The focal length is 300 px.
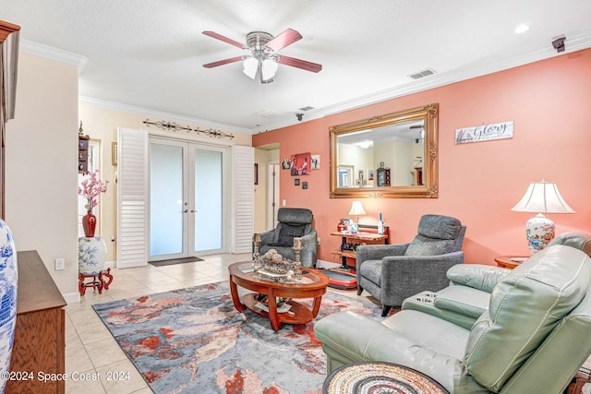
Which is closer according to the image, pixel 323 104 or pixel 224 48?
pixel 224 48

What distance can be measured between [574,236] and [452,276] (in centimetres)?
78

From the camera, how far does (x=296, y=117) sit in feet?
18.1

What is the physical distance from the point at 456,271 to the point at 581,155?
167 centimetres

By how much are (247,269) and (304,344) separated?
92 centimetres

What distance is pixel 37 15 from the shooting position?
2506 mm

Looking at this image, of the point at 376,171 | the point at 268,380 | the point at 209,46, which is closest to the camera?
the point at 268,380

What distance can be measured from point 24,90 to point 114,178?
202 centimetres

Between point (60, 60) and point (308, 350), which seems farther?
point (60, 60)

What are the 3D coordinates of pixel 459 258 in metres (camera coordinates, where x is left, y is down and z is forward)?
(-1.62, 0.61, 3.02)

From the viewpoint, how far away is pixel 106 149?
4805 millimetres

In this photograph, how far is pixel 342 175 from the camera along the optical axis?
485 cm

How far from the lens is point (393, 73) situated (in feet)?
11.8

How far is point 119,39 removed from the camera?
9.34ft

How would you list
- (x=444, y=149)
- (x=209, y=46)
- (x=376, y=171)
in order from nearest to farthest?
(x=209, y=46)
(x=444, y=149)
(x=376, y=171)

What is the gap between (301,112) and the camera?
17.3 feet

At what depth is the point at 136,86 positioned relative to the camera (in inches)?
161

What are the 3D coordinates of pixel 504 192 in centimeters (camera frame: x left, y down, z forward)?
(-218, -5, 318)

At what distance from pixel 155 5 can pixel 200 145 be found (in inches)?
147

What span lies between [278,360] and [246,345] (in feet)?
1.08

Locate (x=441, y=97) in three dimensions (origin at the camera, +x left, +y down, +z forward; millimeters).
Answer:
(-1766, -1203, 3678)

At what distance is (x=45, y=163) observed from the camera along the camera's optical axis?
3127 millimetres

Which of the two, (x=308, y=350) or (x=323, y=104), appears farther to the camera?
(x=323, y=104)
